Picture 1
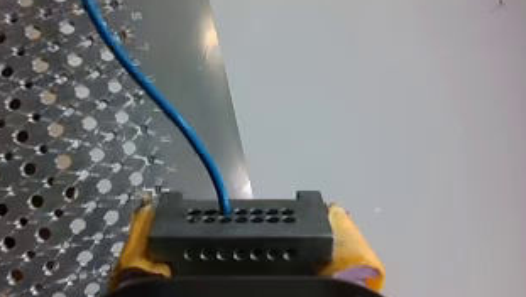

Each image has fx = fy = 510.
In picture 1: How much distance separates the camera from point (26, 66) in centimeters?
29.8
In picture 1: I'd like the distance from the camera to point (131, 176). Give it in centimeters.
31.4
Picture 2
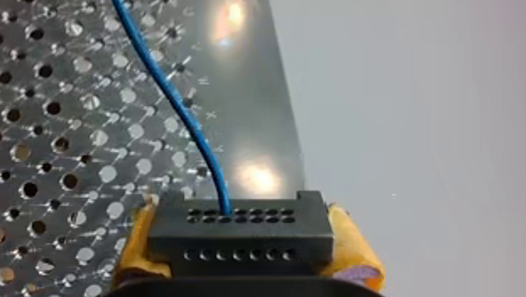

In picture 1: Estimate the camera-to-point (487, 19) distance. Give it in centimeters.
57.1
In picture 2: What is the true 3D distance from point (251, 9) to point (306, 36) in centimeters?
4.5
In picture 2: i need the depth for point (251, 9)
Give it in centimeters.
29.9
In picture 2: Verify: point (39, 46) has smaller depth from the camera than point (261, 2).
Yes
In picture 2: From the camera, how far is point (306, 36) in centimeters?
32.6
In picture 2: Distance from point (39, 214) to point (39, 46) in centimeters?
8.8
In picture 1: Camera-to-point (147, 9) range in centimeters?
32.3
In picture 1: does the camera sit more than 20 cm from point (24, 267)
Yes
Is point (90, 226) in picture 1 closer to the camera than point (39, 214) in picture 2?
No
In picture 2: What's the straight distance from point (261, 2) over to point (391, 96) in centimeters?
11.0
